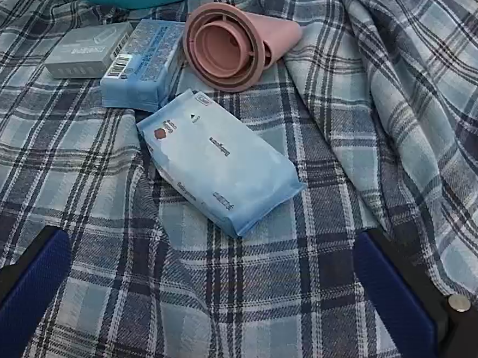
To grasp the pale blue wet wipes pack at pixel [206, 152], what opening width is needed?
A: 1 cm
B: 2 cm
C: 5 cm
C
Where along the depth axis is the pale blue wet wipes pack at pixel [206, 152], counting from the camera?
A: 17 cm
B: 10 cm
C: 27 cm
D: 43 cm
A
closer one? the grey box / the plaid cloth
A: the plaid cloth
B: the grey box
A
